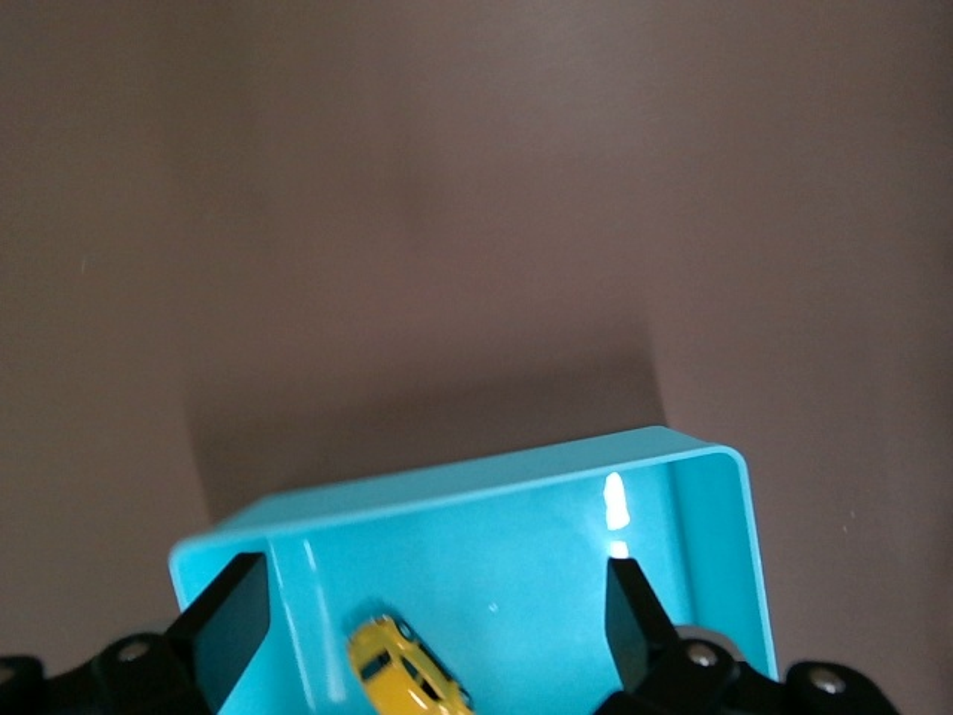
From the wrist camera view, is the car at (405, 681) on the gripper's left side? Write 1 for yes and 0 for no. 1
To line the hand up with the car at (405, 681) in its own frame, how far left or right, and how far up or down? It's 0.037 m left and 0.181 m down in the gripper's frame.
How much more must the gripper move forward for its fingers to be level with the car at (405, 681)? Around 0.202 m to go.
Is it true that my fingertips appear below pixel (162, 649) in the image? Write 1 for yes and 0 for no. 0.
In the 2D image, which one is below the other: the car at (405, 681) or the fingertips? In the 2D image, the car at (405, 681) is below the fingertips.
